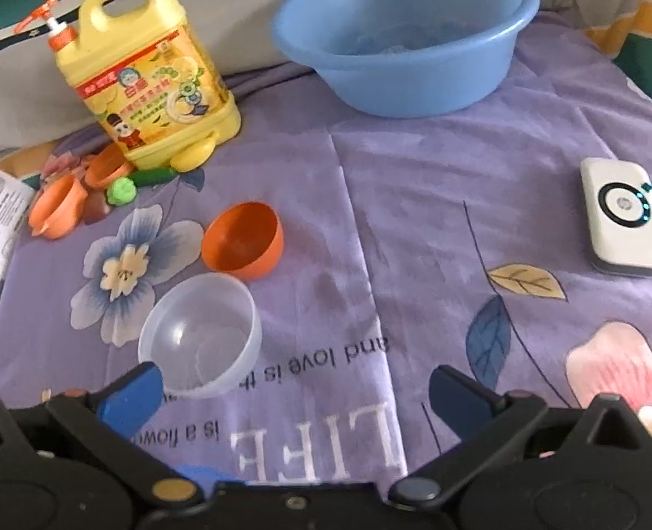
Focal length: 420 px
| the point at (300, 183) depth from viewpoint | 37.2 cm |
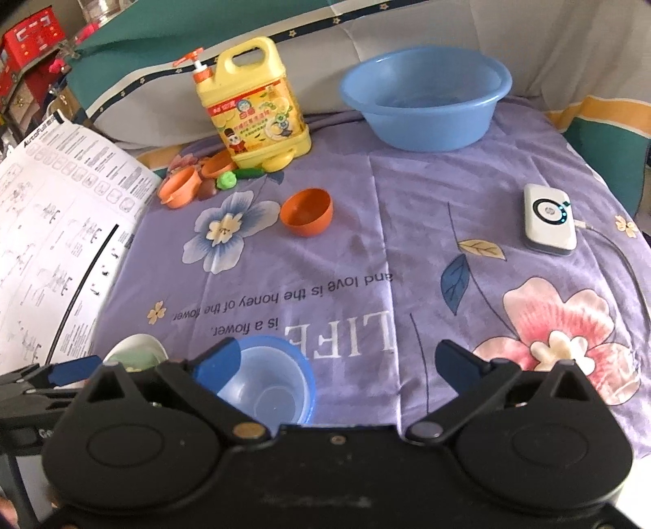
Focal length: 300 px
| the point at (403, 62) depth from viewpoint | 46.6 cm |
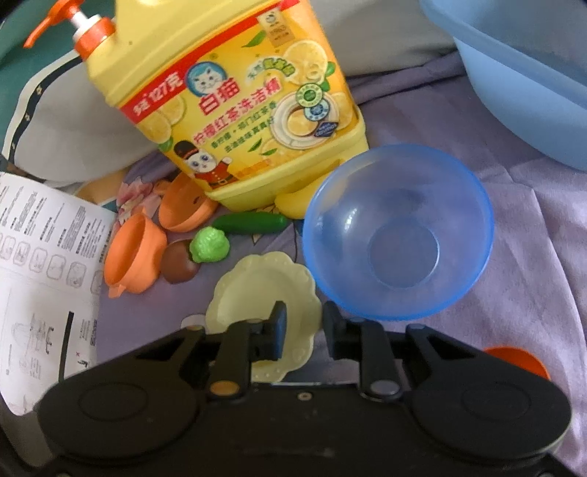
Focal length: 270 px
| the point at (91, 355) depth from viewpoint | 29.0 cm |
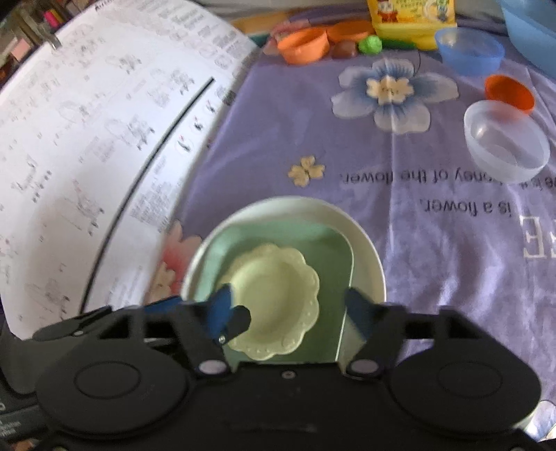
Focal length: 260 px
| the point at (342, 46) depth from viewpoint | 34.2 cm |
